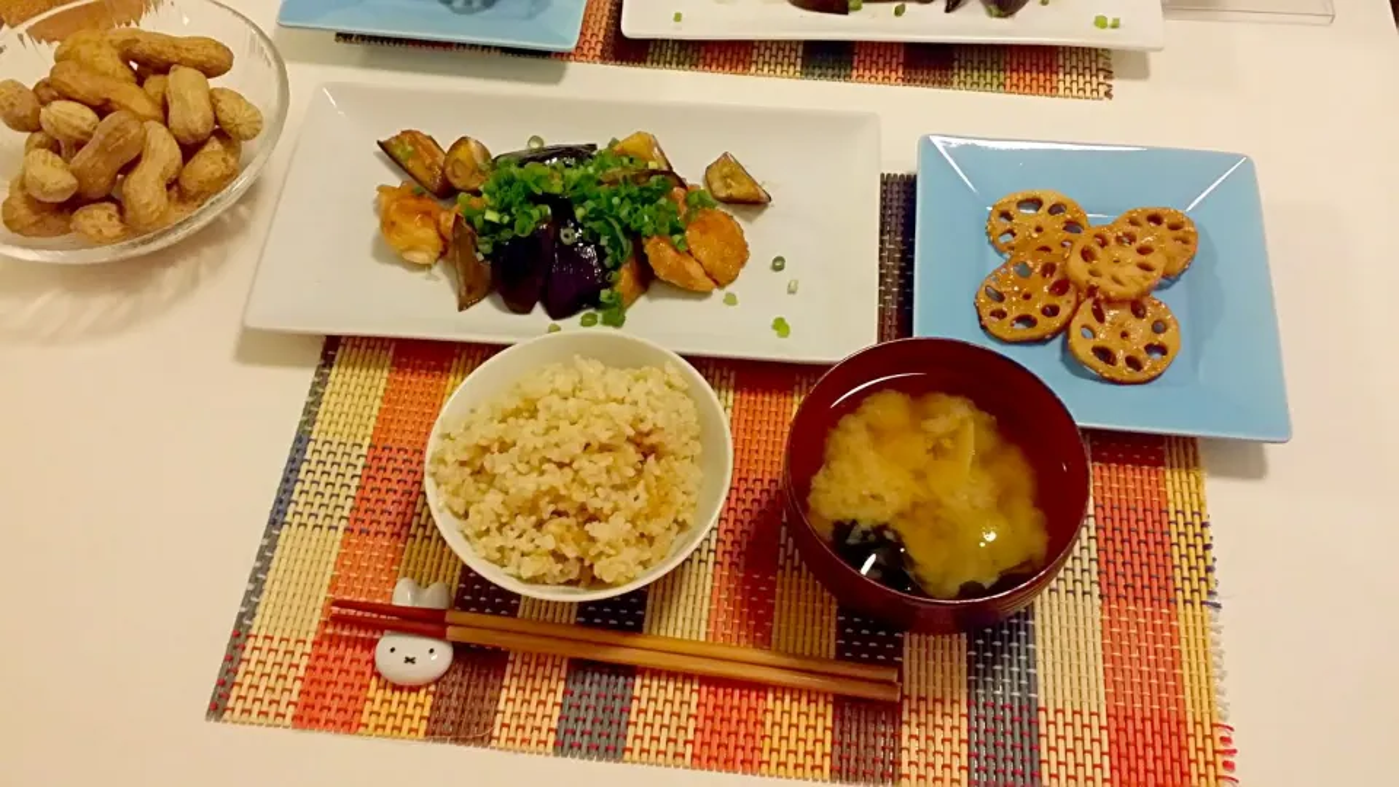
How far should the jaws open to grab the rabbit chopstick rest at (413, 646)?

around 2.6 cm

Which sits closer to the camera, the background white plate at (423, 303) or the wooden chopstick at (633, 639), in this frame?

the wooden chopstick

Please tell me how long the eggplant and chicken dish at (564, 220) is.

around 16.3 cm

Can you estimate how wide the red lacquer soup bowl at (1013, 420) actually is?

around 11.1 cm

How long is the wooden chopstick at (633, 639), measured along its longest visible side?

around 21.7 cm

